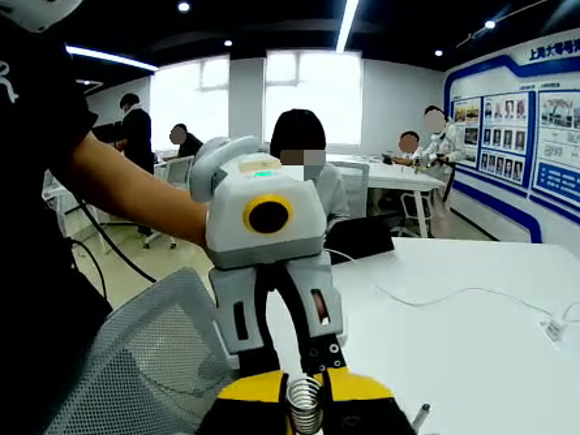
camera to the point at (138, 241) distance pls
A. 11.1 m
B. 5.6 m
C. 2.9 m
C
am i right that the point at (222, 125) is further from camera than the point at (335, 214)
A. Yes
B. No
A
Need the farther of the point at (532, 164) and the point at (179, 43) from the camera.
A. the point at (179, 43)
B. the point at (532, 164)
A
